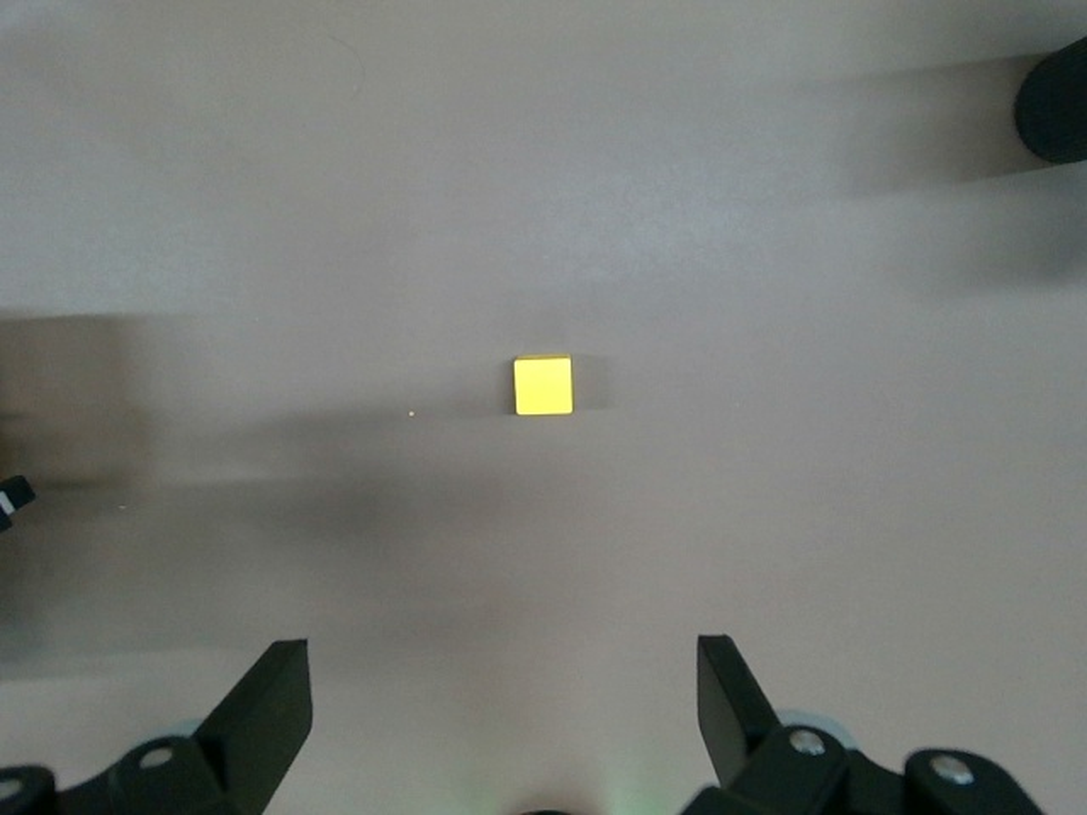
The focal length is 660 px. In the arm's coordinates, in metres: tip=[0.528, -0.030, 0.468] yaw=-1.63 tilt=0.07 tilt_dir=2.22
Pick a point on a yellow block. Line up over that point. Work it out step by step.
Yellow block: pixel (540, 377)
Where the gripper would land: (554, 402)
Offset right in the image ≈ -0.012 m
Offset up in the image ≈ 0.021 m
Image right, in the arm's axes = (cos(yaw), sin(yaw)) = (cos(-1.63), sin(-1.63)) = (-0.059, -0.998)
Image up, in the arm's axes = (-sin(yaw), cos(yaw)) = (0.998, -0.059)
Move = offset right × image right + offset up × image up = -0.012 × (-0.059, -0.998) + 0.021 × (0.998, -0.059) = (0.022, 0.011) m
Goal = tip + move = (0.528, -0.030) + (0.022, 0.011) = (0.550, -0.019) m
Distance to move = √(0.022² + 0.011²) = 0.025 m
Lined up before moving (within 0.02 m)? 0.025 ≥ 0.02, so no
